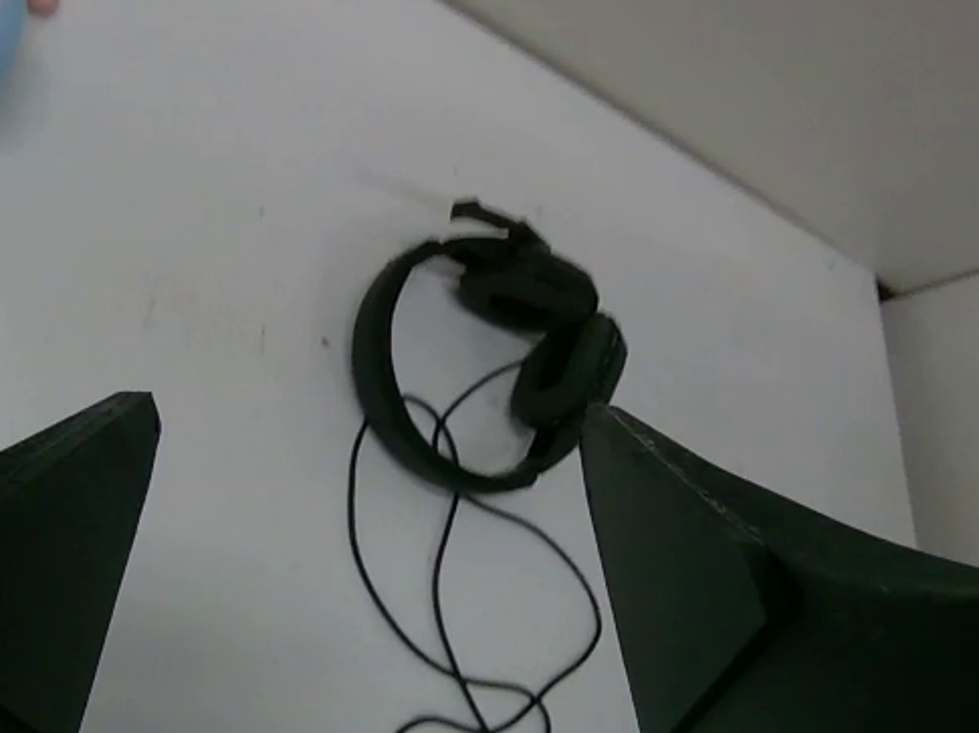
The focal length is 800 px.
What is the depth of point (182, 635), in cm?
37.6
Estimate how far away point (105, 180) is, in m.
0.419
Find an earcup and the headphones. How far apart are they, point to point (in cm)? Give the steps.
Earcup: at (572, 370), depth ≈ 49.2 cm
Headphones: at (513, 283), depth ≈ 49.5 cm
Gap across the image ≈ 6.5 cm
Depth gap = 49.5 - 49.2 = 0.3 cm
Distance = sqrt(gap across the image^2 + depth gap^2) = sqrt(6.5^2 + 0.3^2) = 6.5 cm
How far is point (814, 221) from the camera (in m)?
0.829
